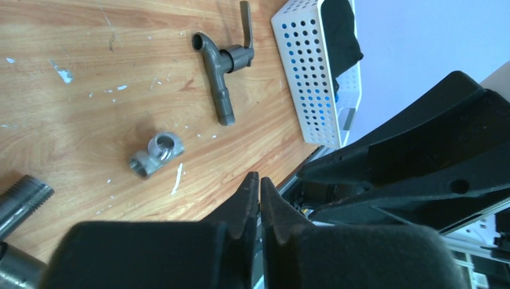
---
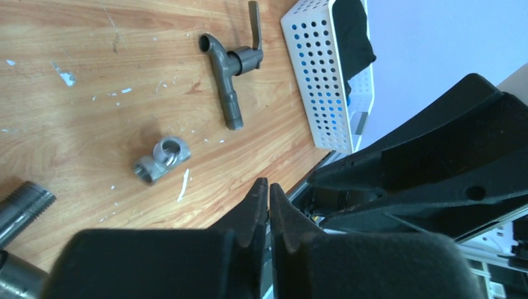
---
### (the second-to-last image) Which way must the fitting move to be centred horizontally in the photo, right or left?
Right

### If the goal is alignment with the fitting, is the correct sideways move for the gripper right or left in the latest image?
Left

